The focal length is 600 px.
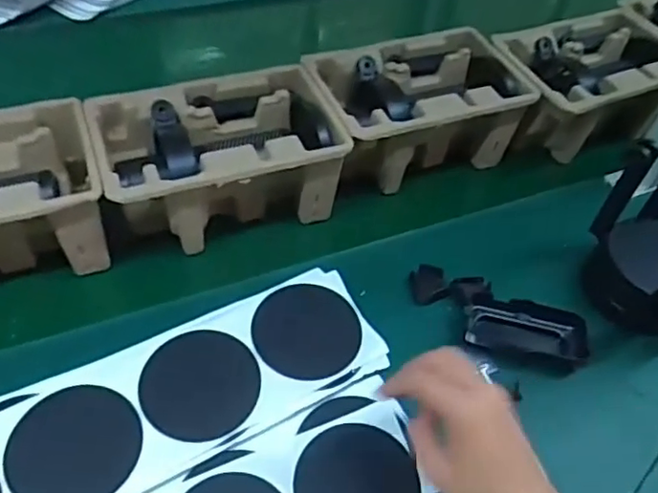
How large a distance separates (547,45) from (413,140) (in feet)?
0.777

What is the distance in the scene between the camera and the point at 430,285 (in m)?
0.585

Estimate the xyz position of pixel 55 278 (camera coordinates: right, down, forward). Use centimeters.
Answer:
(-25.9, 3.0, 56.7)

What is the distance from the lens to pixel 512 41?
0.718 meters

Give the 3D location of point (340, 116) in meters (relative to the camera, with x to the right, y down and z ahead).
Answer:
(0.012, -0.129, 0.590)

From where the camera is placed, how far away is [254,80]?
0.633 meters

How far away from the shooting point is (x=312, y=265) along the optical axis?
22.58 inches

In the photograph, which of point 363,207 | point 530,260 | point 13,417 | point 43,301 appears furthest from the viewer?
point 363,207

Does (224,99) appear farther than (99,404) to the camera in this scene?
Yes

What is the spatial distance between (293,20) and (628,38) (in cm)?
54.7

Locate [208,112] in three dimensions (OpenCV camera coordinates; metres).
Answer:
(-0.119, -0.132, 0.587)

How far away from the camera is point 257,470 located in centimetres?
45.3

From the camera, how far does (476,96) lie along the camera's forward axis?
25.01 inches

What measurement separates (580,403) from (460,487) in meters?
0.206

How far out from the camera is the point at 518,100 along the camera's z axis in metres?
0.643

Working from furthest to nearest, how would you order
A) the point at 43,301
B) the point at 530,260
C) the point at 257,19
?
the point at 257,19 → the point at 530,260 → the point at 43,301

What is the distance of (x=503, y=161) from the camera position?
738 mm

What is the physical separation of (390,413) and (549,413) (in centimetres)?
15.4

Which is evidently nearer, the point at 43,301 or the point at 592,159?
the point at 43,301

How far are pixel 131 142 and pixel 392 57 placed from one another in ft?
1.000

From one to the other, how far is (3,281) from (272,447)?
1.017ft

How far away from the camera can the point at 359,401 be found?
502mm

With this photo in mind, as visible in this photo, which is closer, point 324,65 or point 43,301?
point 43,301
